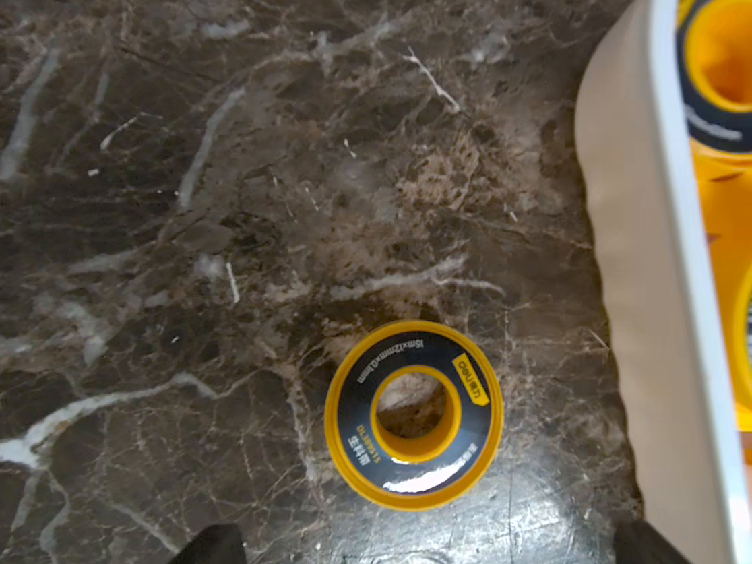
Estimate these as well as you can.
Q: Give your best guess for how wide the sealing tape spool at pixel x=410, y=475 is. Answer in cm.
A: 5.6 centimetres
